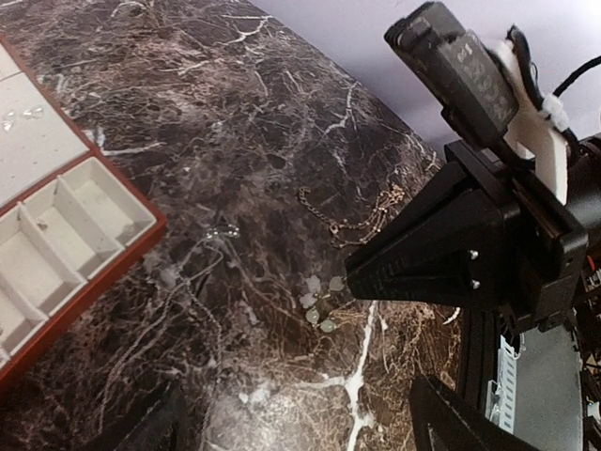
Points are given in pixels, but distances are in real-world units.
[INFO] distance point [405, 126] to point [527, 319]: 40 cm.
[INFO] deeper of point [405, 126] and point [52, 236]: Point [405, 126].
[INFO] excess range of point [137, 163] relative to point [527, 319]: 7 cm.
